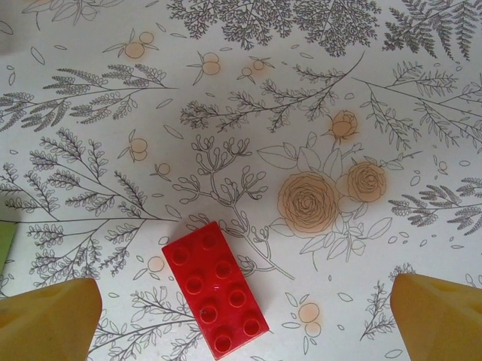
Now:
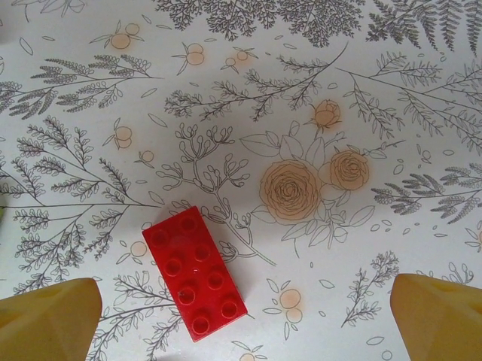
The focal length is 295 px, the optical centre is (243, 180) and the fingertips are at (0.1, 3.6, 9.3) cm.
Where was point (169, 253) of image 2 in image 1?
[190, 270]
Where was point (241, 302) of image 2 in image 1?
[263, 319]
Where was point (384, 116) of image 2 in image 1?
[401, 126]
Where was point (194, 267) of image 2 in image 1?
[215, 284]
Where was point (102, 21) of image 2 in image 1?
[115, 29]
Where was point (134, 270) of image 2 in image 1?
[151, 286]
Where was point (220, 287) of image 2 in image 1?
[242, 305]
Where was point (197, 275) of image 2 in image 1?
[219, 293]
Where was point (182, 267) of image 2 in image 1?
[203, 285]
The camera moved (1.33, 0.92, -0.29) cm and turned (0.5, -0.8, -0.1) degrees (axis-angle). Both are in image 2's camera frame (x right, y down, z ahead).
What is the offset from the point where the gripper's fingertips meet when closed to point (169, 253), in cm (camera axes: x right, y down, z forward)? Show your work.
Same point in image 1: (190, 270)
Lens distortion: small
With the camera's turn undone = (190, 270) rotated by (-0.5, 0.8, 0.1) degrees = (194, 273)
Shift in x = 194 - 169 = 25 px
Pixels from centre = 194 - 243 = -49 px
Depth = (focal length * move right - pixels from centre * move ahead) / shift = (295 * 1.33 - (-49) * (-0.29)) / 25 = (392.35 - 14.21) / 25 = 378.14 / 25 = 15.1 cm
Right of the camera = (x - centre x) * depth / focal length = (169 - 243) * 15.1 / 295 = -3.8 cm
Down from the camera = (y - centre y) * depth / focal length = (253 - 180) * 15.1 / 295 = 3.7 cm
Offset = (right, down, depth) - fingertips = (-3.8, 3.7, 15.1) - (0.1, 3.6, 9.3) = (-3.9, 0.1, 5.8) cm
If I closed now, would that point be between the fingertips? no
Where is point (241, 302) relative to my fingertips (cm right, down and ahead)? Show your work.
Same point in image 1: (263, 319)
Lens distortion: small
With the camera's turn undone = (263, 319) rotated by (-0.5, 0.8, 0.1) degrees = (267, 322)
Shift in x = 267 - 241 = 26 px
Pixels from centre = 267 - 243 = 24 px
Depth = (focal length * move right - pixels from centre * move ahead) / shift = (295 * 1.33 - 24 * (-0.29)) / 26 = (392.35 - (-6.96)) / 26 = 399.31 / 26 = 15.4 cm
Right of the camera = (x - centre x) * depth / focal length = (241 - 243) * 15.4 / 295 = -0.1 cm
Down from the camera = (y - centre y) * depth / focal length = (302 - 180) * 15.4 / 295 = 6.4 cm
Offset = (right, down, depth) - fingertips = (-0.1, 6.4, 15.4) - (0.1, 3.6, 9.3) = (-0.2, 2.8, 6.1) cm
If I closed now, would that point be between the fingertips? no
